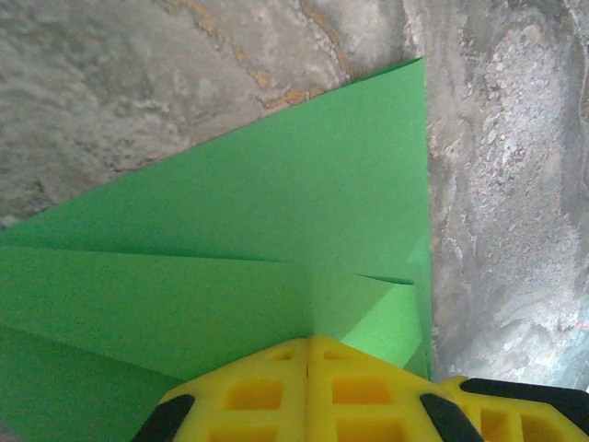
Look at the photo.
Operator: What's the camera depth reading for the green sheet located at (276,203)? No need to be exact.
Robot: 3 inches
Operator: Work out how much the end effector should move sideways and vertically to point at the green sheet located at (276,203). No need to be exact.
Robot: 0 inches left; 2 inches up
